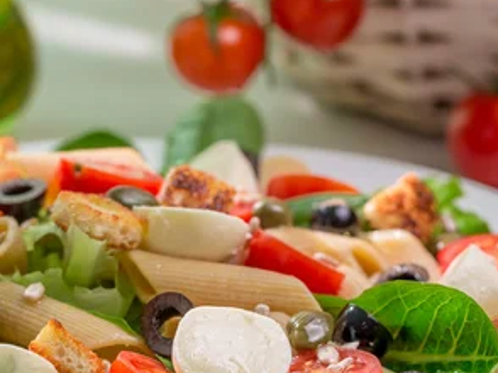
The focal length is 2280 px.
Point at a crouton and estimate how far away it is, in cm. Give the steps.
Position in the image: (99, 219)
Edge pixels: (55, 202), (143, 234)
Apparent span = √((143 - 55)² + (234 - 202)²) = 94 px
Real span ≈ 2.2 cm
Depth = focal length · real span / apparent span = 2280 · 2.2 / 94 = 53.4 cm
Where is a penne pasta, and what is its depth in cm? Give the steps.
Position in the image: (215, 283)
Edge pixels: (122, 267), (315, 300)
Apparent span = √((315 - 122)² + (300 - 267)²) = 196 px
Real span ≈ 4.7 cm
Depth = focal length · real span / apparent span = 2280 · 4.7 / 196 = 54.7 cm
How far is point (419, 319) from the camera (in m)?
0.535
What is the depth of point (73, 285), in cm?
55.3
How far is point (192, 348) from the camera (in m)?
0.508
